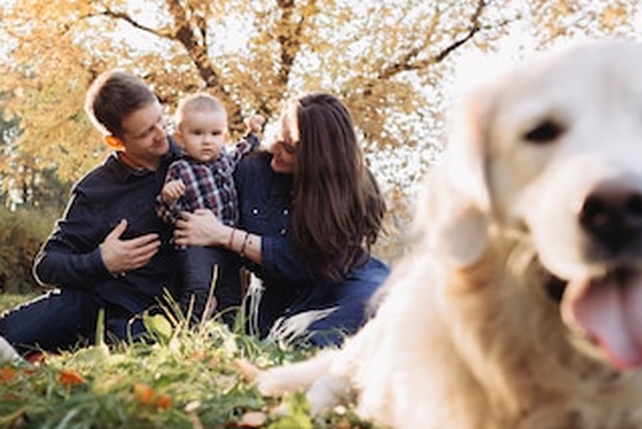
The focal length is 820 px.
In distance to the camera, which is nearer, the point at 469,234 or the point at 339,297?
the point at 469,234

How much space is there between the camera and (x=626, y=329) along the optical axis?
170cm

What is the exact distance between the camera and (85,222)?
18.5ft

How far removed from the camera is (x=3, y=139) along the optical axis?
1648 inches

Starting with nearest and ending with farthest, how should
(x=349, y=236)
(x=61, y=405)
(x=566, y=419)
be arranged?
(x=566, y=419) → (x=61, y=405) → (x=349, y=236)

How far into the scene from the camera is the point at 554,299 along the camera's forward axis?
1845 millimetres

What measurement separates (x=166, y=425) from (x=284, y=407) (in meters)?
0.47

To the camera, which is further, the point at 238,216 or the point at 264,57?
the point at 264,57

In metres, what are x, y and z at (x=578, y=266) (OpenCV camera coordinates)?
(0.49, 0.10, 1.66)

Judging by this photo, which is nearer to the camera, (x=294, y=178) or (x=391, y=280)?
(x=391, y=280)

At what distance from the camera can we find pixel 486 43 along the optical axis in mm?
14012

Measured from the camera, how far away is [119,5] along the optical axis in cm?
1318

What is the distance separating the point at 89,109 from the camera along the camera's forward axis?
5.64 meters

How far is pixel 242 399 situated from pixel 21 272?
44.4 ft

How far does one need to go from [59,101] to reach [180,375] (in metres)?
11.1

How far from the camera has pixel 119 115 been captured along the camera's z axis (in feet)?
17.8

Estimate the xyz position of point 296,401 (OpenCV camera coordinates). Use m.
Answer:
(-0.07, 0.57, 2.47)

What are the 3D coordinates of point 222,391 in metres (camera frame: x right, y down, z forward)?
(-0.37, 0.67, 3.05)

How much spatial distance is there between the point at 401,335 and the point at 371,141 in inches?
434

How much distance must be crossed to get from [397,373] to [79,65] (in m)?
11.7

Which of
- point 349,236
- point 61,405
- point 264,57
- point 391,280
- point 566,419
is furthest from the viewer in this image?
point 264,57

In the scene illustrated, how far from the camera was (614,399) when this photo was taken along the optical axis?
1.81m

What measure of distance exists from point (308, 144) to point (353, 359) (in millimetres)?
2294
